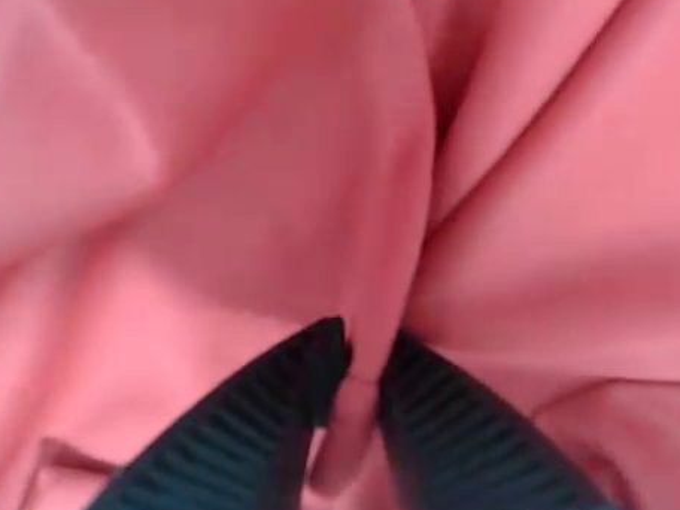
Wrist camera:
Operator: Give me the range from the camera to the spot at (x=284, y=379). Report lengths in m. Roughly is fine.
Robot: 0.11 m.
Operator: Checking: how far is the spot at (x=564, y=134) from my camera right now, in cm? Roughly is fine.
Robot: 11 cm.
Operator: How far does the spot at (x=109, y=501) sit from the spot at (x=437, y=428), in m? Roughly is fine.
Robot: 0.05 m.
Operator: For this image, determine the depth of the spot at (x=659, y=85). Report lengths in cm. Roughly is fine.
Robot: 11 cm.
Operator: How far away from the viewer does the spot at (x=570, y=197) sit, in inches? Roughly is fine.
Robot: 5 in.
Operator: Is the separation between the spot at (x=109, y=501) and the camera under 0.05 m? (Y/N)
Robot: N.
